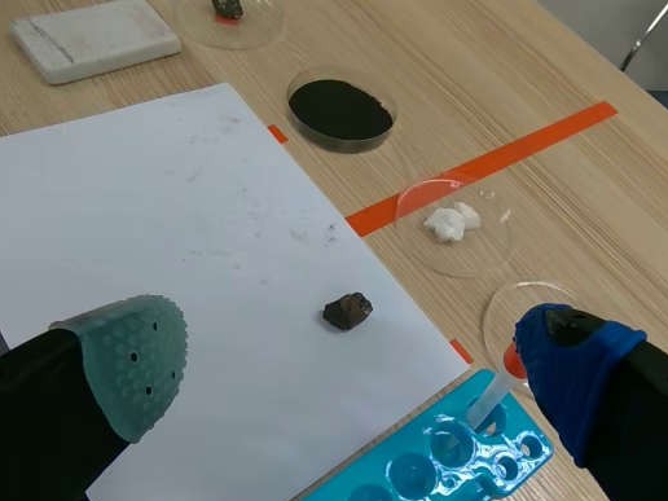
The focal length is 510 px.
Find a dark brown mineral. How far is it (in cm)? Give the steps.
Pixel: (350, 310)
Edges: (328, 322), (368, 300)
Size in the image = √((368 - 328)² + (322 - 300)²) = 46 px
Actual size ≈ 2.8 cm
Depth = focal length · actual size / size in the image = 510 · 2.8 / 46 = 31.0 cm
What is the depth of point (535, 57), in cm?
52.1
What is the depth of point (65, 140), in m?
0.340
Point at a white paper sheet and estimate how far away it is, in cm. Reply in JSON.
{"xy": [172, 197], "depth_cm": 33.7}
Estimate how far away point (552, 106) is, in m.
0.484
